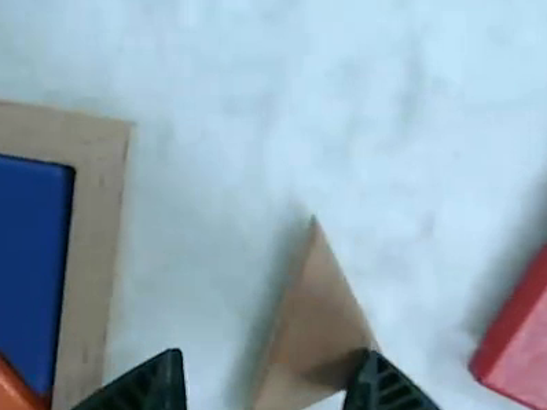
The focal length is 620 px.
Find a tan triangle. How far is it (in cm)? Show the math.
Pixel: (312, 328)
Opposite edges: (271, 324), (359, 353)
Size in the image = sqrt((359 - 271)**2 + (353 - 324)**2) = 93 px
True size ~ 1.8 cm
Distance from the camera = focal length * true size / size in the image = 620 * 1.8 / 93 = 12.0 cm
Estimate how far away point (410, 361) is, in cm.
12.5
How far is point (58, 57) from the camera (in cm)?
11.6
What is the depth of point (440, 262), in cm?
11.9
